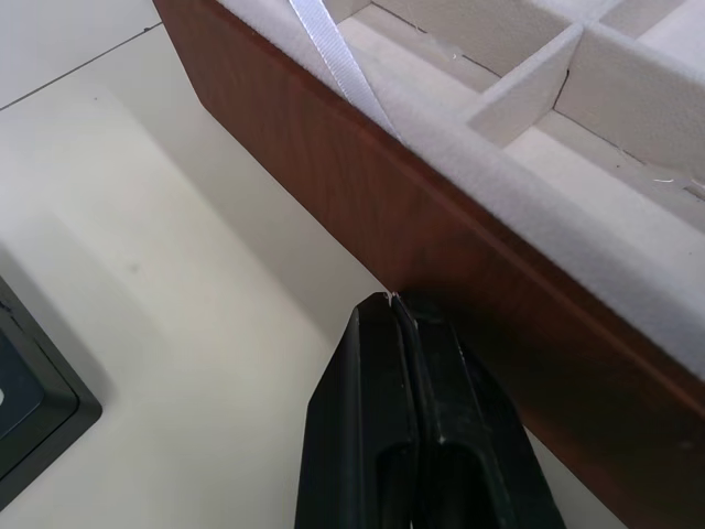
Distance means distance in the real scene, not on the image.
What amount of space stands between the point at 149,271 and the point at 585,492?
0.382 feet

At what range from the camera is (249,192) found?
13.1cm

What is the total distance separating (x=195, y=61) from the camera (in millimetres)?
126

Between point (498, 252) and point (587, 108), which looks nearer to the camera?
point (498, 252)

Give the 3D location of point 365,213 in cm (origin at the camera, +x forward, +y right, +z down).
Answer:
(9.3, 0.3, -1.0)

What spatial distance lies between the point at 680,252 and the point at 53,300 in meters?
0.165

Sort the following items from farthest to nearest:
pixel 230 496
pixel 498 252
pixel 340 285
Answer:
pixel 340 285
pixel 230 496
pixel 498 252

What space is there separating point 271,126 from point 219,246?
3.7 centimetres

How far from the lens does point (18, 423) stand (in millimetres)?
87

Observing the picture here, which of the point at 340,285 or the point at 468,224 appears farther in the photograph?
the point at 340,285

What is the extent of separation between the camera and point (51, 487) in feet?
0.308

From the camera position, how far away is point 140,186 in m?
0.135

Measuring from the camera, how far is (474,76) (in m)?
0.139

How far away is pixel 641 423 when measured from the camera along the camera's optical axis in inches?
2.41

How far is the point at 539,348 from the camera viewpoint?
0.231 ft

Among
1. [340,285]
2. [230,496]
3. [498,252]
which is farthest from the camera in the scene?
[340,285]

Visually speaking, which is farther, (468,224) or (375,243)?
(375,243)

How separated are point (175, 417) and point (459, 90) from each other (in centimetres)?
12.3

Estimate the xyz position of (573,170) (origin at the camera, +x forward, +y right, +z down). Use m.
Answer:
(0.121, 0.062, -0.025)

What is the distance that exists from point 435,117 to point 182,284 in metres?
0.082

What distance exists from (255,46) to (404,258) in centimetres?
5.2

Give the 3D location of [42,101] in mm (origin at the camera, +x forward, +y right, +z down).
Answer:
(158, -114, -58)

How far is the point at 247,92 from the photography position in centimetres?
10.7
